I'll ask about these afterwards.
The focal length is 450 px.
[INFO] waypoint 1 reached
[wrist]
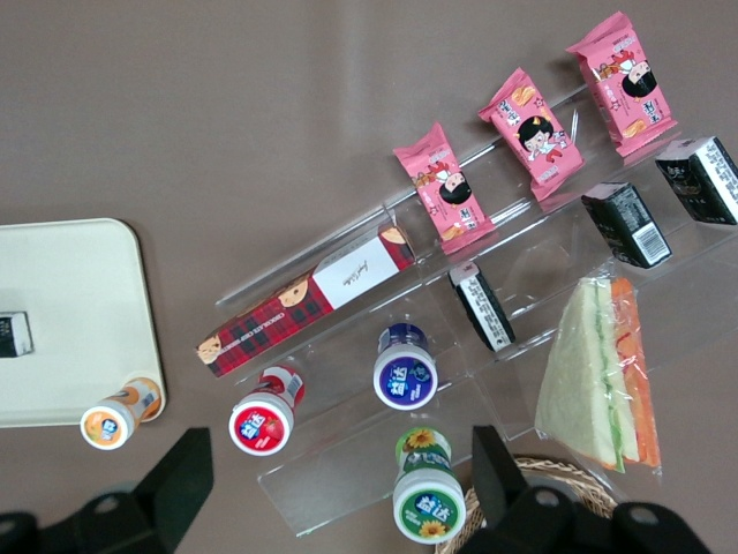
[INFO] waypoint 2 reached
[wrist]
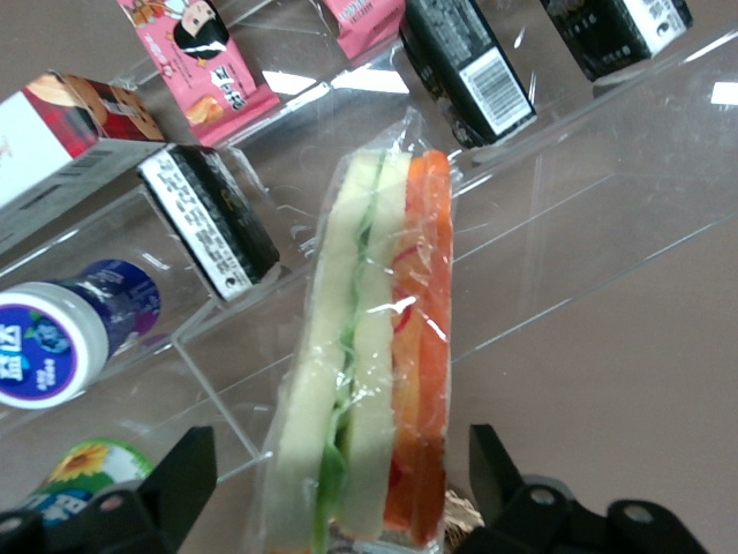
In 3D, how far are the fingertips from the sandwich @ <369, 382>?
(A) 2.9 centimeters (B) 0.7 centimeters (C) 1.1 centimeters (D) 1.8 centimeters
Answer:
A
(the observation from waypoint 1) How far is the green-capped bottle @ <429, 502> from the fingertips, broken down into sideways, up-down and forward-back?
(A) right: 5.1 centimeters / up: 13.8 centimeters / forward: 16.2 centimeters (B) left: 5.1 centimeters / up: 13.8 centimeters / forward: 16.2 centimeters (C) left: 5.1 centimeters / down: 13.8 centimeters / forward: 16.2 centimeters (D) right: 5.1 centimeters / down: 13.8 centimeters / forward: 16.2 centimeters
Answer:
D
